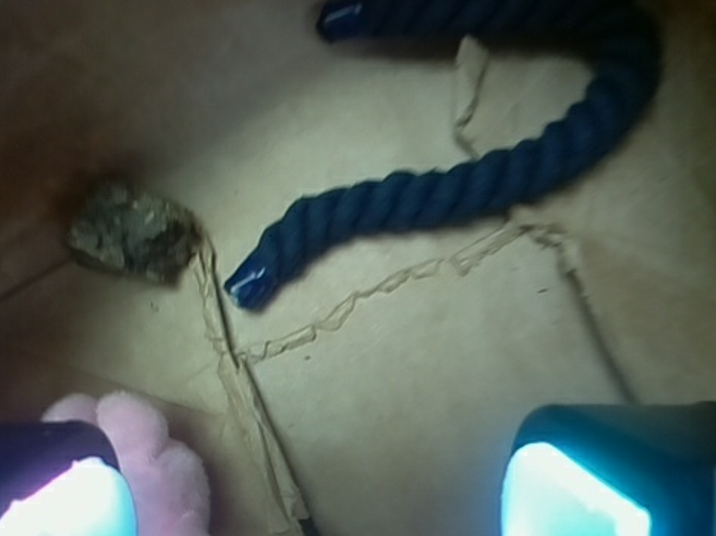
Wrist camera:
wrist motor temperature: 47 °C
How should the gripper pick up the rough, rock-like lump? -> Gently, it might crumble
Distance of the rough dark brown chunk located at 133,227 from the lens? -> approximately 14.3 centimetres
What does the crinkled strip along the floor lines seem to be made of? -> Tape or thin paper
Is pixel 534,18 nearer the camera than pixel 382,63, or is it the reverse? -> pixel 534,18
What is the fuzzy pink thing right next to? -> The left gripper finger
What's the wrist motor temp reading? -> The wrist motor is at 47 °C.
